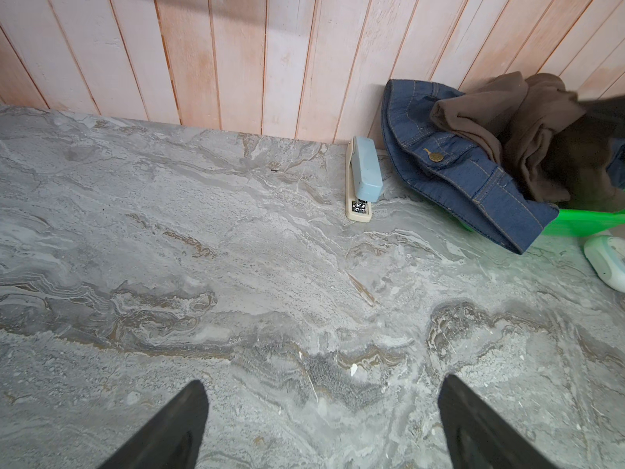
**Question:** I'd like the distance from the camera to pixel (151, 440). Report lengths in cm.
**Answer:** 6.7 centimetres.

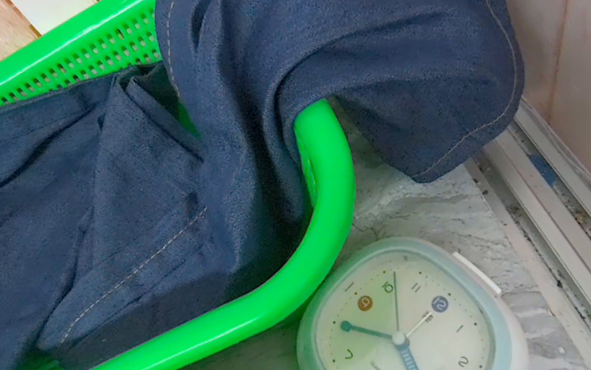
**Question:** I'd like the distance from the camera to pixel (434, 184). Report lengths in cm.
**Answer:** 30.2 centimetres.

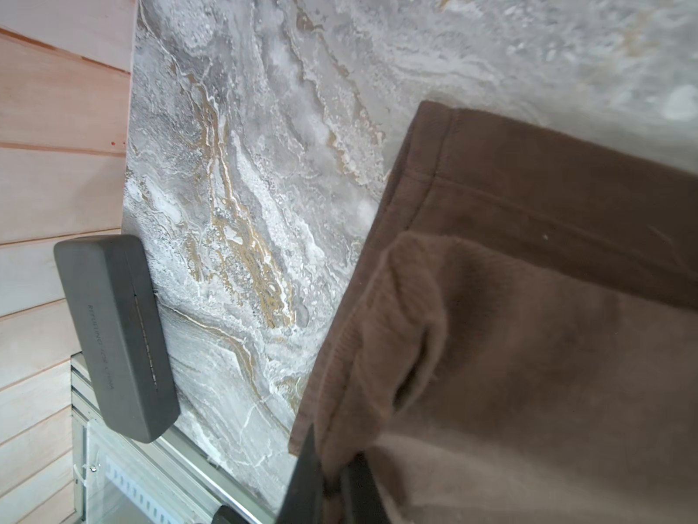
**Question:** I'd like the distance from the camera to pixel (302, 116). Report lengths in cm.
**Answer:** 15.4 centimetres.

